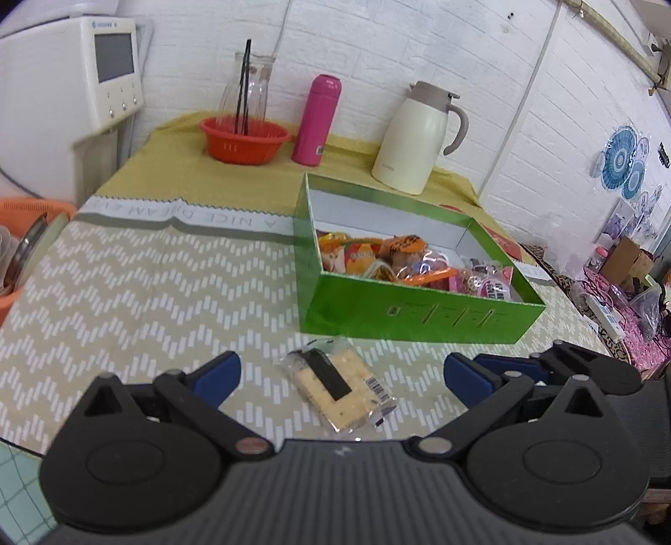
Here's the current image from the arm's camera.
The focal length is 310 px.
If I'm looking through this camera, how far away is the point at (245, 58), in centimeters? A rough figure will do. Answer: 42 centimeters.
If I'm looking through this camera, how far away is the point at (409, 434), in centimeters? A rough figure will do. Answer: 22 centimeters.
If I'm looking through this camera, how far away is the point at (338, 476), in centimeters? A rough figure will do. Answer: 5 centimeters.
